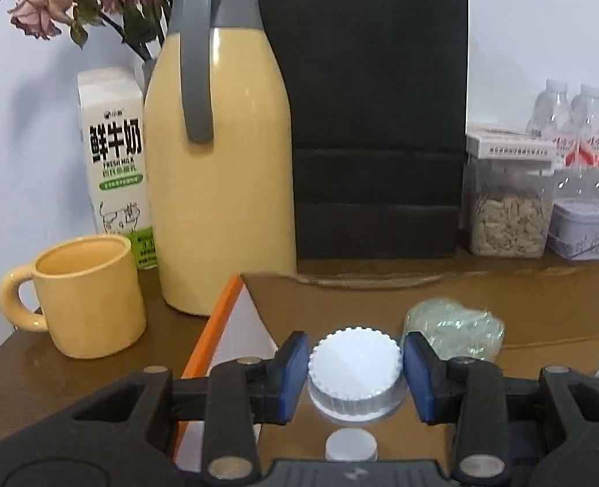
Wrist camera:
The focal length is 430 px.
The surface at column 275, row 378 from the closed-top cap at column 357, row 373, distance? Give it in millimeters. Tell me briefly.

Straight line: 35 millimetres.

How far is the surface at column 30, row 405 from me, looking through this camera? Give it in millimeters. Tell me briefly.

About 264 millimetres from the camera.

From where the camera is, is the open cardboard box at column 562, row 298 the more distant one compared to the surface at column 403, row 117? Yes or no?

no

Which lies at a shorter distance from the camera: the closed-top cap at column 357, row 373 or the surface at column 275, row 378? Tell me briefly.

The surface at column 275, row 378, I think.

